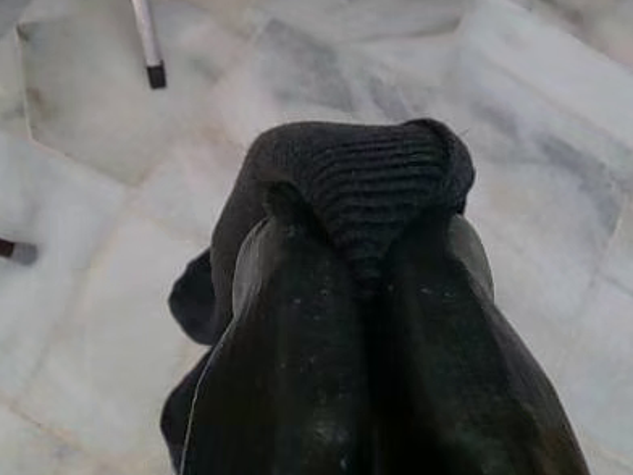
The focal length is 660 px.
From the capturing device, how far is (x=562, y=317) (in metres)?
0.800

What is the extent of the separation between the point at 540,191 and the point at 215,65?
0.482m

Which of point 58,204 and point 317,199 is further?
point 58,204

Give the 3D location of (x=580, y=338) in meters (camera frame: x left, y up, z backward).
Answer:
(-0.312, -0.119, -0.790)

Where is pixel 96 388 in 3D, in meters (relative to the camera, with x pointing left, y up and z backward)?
(0.249, -0.170, -0.749)

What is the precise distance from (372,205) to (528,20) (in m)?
1.012

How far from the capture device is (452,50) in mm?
949

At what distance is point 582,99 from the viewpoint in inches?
36.34

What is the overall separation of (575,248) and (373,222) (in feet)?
2.727

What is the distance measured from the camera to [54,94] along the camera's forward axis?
2.980 feet

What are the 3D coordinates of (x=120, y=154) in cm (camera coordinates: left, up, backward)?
(26.3, 11.2, -87.2)

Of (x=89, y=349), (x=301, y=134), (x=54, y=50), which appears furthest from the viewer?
(x=54, y=50)

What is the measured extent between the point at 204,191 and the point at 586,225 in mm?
496

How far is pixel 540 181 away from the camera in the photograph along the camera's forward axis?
2.858ft

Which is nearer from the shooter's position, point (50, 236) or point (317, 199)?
point (317, 199)

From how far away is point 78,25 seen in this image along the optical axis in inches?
37.71

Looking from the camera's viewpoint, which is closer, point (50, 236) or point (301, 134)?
point (301, 134)

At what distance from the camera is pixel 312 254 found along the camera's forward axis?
6.8cm

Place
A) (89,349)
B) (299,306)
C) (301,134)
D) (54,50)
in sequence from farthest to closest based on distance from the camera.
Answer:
(54,50), (89,349), (301,134), (299,306)

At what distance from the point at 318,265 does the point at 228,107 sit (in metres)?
0.866

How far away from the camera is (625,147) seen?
2.936 feet

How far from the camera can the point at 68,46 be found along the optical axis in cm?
94.2

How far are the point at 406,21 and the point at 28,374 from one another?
0.701 m
